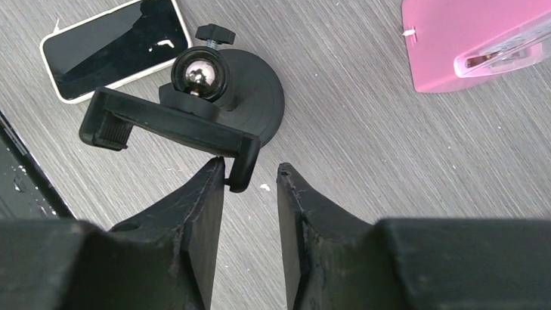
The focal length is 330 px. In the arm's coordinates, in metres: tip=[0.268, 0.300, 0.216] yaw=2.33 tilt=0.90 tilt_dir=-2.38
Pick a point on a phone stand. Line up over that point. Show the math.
Phone stand: at (217, 113)
Spot straight below the gripper: (249, 166)
Error right in the picture ≈ -0.014 m
Error up in the picture ≈ 0.024 m
Picture right, in the arm's axes = (cos(yaw), sin(yaw)) = (cos(2.33), sin(2.33)) = (-0.688, 0.725)
Picture up, in the arm's axes = (-sin(yaw), cos(yaw)) = (-0.725, -0.688)
Move = error right × picture right + error up × picture up = -0.014 × (-0.688, 0.725) + 0.024 × (-0.725, -0.688) = (-0.008, -0.027) m
New position = tip + move = (0.268, 0.300) + (-0.008, -0.027) = (0.260, 0.273) m
Length of the move = √((-0.008)² + (-0.027)²) = 0.028 m
Lined up already (within 0.02 m)? 0.028 ≥ 0.02, so no
